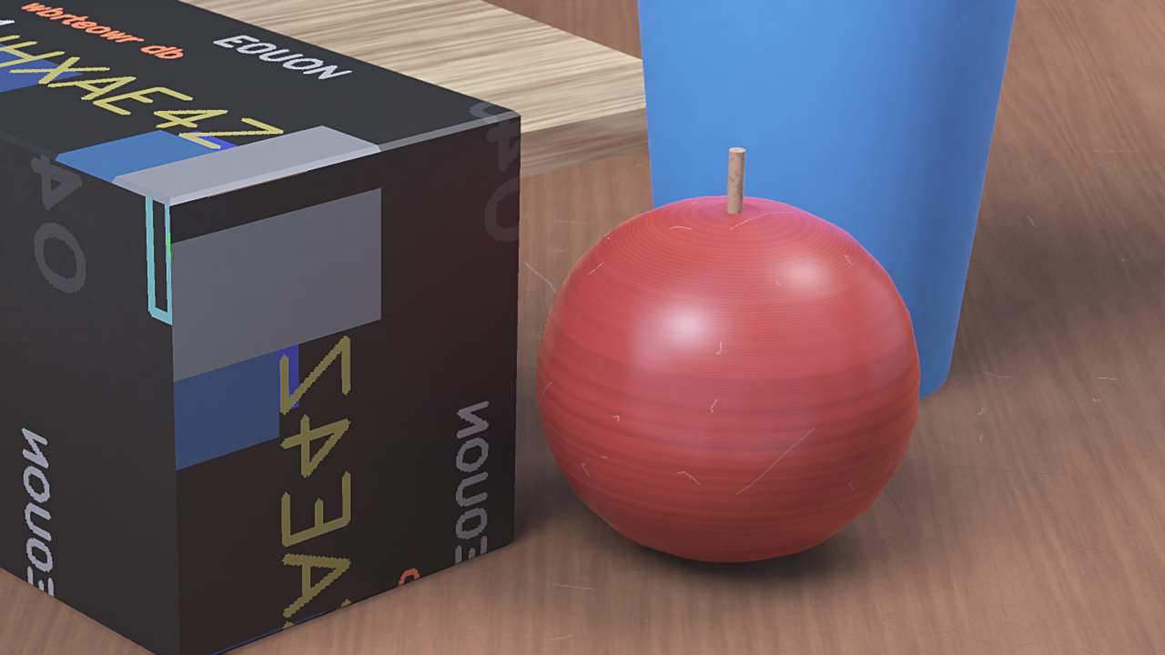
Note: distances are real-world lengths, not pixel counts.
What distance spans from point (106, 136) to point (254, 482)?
5.6cm

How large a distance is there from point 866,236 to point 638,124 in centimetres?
16.3

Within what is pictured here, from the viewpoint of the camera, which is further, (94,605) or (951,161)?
(951,161)

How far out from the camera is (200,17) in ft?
1.736

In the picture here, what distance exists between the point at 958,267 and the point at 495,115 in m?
0.122

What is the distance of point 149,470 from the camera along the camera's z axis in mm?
458

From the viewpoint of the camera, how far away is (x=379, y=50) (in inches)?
29.31

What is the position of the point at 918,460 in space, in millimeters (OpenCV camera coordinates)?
(59, 23, 547)

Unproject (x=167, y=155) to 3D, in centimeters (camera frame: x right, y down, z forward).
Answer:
(-6.1, -2.5, 45.8)

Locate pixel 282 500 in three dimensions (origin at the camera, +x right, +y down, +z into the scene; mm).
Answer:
(-45, 26, 470)

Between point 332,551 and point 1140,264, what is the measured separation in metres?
0.230

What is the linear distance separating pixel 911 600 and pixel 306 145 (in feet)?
0.394

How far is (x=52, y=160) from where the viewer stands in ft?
1.502

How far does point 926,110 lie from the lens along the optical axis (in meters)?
0.543

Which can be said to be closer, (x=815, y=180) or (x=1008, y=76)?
(x=815, y=180)

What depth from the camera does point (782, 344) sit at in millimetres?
475

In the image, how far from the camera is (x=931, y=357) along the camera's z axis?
571 millimetres

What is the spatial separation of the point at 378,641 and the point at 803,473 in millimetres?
70

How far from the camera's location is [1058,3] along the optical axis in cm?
84.1

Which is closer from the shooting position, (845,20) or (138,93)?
(138,93)

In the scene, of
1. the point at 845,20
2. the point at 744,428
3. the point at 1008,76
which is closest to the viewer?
the point at 744,428

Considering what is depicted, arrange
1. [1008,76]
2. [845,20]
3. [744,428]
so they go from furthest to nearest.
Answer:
[1008,76] → [845,20] → [744,428]

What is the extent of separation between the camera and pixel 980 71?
21.59 inches
